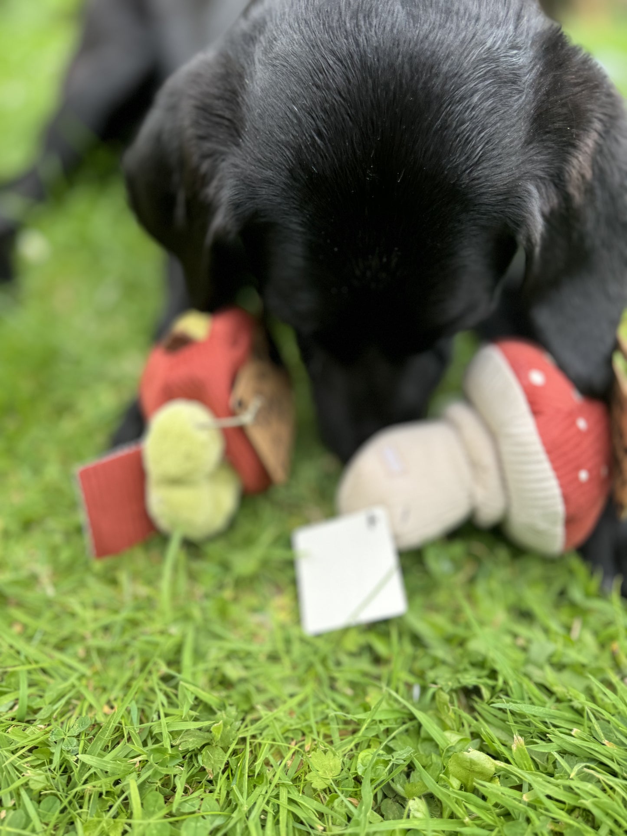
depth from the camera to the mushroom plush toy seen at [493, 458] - 49.7 centimeters
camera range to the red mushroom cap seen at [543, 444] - 47.2 centimeters
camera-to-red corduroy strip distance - 52.0 centimeters
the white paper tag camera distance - 50.5 centimeters
